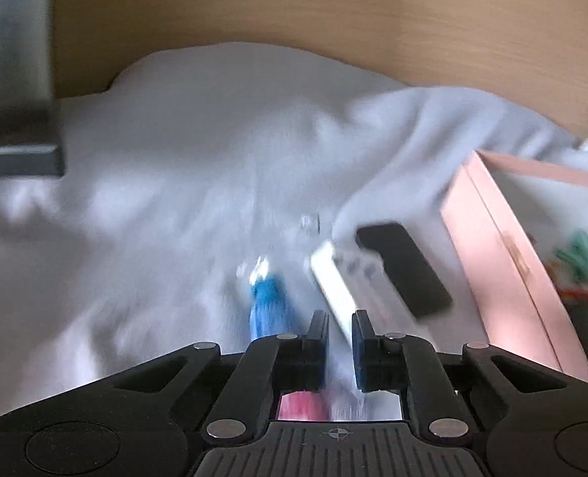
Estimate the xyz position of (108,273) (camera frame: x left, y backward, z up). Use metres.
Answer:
(0.124, -0.229, -0.023)

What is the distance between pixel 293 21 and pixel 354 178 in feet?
0.438

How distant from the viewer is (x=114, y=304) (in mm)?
212

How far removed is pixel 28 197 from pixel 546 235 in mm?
424

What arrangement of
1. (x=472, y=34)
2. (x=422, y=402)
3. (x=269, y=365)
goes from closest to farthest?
(x=422, y=402) → (x=269, y=365) → (x=472, y=34)

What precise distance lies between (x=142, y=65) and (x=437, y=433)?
259 millimetres

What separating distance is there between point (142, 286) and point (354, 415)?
14.8 centimetres

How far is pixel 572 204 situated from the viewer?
0.933 feet

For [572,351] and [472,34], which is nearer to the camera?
[572,351]

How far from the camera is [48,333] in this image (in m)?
0.186

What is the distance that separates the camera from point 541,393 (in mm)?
59

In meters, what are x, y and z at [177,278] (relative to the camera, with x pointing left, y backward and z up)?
(0.075, -0.233, -0.026)

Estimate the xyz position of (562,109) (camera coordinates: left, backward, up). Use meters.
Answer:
(-0.282, -0.311, 0.140)

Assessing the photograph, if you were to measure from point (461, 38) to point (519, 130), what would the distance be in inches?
3.92

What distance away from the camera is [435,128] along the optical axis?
10.58 inches

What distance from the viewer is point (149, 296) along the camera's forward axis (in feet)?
0.723

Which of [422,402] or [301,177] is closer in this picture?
[422,402]

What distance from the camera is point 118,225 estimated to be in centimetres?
24.1

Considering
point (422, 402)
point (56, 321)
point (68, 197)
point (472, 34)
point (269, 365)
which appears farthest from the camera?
point (472, 34)

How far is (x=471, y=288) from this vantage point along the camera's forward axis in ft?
0.805

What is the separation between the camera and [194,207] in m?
0.249

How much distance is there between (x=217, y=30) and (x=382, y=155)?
0.535 feet

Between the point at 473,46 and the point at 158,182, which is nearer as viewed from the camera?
the point at 158,182
